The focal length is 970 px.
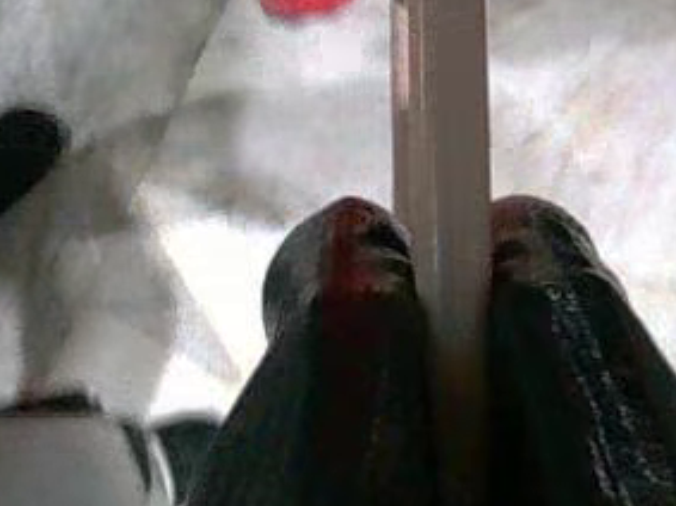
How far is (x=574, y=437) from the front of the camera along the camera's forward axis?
0.207 ft

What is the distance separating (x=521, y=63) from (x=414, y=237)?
759mm

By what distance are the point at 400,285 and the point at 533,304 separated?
0.011 meters

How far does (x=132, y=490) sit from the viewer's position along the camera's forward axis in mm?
421

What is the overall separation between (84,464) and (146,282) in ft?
1.192

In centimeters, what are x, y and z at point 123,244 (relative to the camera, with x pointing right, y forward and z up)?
(-16.7, 74.9, 0.7)

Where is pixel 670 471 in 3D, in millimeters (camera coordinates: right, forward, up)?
(21, 61, -14)

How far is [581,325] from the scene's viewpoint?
0.069 m

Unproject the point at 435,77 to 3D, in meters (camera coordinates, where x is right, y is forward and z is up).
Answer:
(0.008, 0.078, 0.015)

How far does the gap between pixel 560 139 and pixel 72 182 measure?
0.399 meters

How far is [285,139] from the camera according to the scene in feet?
2.532

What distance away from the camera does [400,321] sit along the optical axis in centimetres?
7.3

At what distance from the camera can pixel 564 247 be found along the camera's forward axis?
7.9cm

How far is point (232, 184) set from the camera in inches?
29.99

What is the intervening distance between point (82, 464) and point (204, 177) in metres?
0.403

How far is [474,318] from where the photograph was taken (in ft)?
0.249

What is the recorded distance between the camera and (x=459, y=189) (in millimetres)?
78
